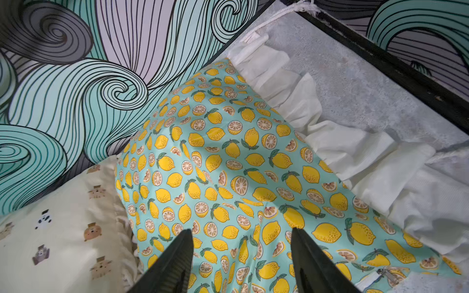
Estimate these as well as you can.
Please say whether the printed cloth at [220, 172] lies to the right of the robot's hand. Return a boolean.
False
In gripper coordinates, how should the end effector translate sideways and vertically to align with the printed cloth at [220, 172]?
It's 2.0 cm to the left and 3.5 cm down in the gripper's frame.
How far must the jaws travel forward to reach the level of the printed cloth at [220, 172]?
11.1 cm ahead.
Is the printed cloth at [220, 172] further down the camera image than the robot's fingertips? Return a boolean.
False.
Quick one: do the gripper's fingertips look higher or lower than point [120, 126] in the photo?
The gripper's fingertips are lower in the photo.
